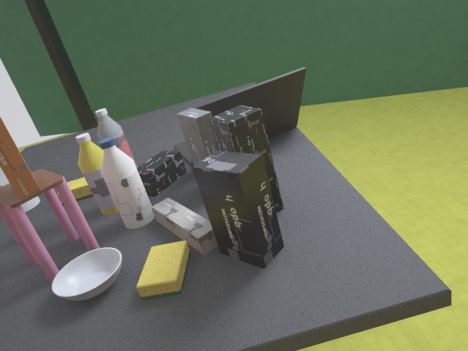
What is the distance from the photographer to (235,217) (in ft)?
1.898

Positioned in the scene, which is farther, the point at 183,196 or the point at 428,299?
the point at 183,196

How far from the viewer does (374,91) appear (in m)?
3.382

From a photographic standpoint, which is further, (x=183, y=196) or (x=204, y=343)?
(x=183, y=196)

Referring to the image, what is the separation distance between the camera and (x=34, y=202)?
1.066 m

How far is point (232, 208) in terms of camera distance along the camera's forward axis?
1.874 ft

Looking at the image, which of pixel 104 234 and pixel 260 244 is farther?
pixel 104 234

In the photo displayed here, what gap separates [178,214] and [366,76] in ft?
10.009

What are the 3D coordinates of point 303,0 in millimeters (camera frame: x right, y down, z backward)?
(599, -1502, -3231)

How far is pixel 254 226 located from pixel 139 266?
0.839 ft

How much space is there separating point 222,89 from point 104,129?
3.029 metres

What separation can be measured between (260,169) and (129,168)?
13.06 inches

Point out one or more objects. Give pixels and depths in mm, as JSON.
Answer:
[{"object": "box", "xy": [186, 224], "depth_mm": 703}]

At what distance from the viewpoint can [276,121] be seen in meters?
1.039

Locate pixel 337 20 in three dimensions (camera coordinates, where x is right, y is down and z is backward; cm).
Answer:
(88.1, -132.3, -320.6)

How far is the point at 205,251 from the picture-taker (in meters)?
0.670

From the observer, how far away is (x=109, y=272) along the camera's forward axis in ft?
2.265

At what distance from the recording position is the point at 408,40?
307.7cm
